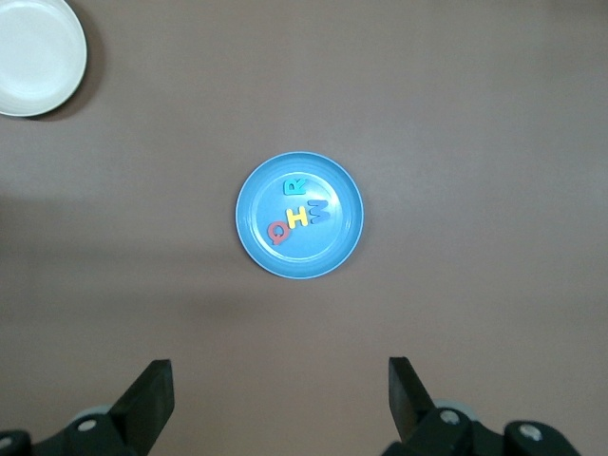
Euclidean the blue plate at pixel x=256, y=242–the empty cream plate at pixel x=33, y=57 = 17.5 in
